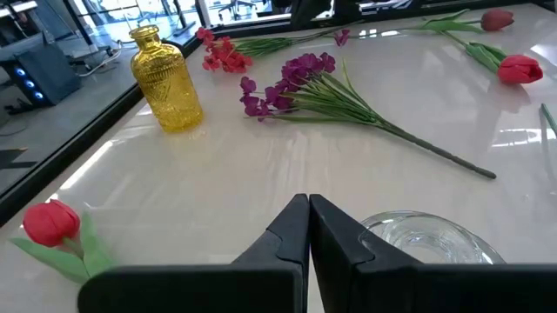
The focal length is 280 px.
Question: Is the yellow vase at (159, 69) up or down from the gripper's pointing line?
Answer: The gripper should go up.

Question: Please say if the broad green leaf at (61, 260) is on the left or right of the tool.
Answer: The answer is left.

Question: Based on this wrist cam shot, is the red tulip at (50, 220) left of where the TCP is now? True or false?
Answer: True.

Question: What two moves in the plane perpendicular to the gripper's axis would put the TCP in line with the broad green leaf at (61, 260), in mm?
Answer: You'd move 187 mm left and 98 mm down.

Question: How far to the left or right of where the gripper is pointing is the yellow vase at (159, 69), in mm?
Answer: It's 157 mm left.

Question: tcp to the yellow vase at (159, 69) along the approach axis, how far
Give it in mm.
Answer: Close to 255 mm.

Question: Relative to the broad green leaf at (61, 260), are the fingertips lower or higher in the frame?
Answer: In the frame, the fingertips appear higher than the broad green leaf at (61, 260).

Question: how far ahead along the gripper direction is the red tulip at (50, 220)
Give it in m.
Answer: Roughly 0.116 m.

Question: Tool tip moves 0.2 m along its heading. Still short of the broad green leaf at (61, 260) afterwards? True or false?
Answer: False.

